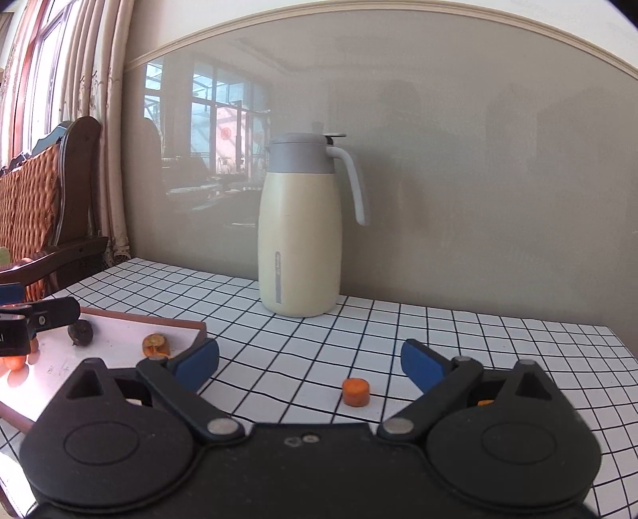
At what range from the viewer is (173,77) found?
543 mm

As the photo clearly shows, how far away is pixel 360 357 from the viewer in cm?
36.3

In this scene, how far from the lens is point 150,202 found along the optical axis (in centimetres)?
66.8

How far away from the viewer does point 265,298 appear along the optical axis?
0.464 metres

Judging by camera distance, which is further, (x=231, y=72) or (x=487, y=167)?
(x=231, y=72)

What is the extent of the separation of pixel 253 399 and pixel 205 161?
501 millimetres

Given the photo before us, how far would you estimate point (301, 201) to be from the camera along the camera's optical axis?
40.1 cm

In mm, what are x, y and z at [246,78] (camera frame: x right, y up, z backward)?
(-131, 386, -497)

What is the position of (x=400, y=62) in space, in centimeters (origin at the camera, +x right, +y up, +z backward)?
(15.1, 35.6, -40.3)

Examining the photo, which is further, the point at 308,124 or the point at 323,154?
the point at 308,124

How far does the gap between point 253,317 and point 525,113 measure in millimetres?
572

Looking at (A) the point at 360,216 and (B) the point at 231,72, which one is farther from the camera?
(B) the point at 231,72

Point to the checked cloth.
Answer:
(319, 331)

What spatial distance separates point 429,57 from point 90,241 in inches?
33.35

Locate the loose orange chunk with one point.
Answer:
(356,392)

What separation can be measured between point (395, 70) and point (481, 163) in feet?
0.704

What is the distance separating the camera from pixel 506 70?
0.342m

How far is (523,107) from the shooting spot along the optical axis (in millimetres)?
354

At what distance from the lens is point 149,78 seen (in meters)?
0.562
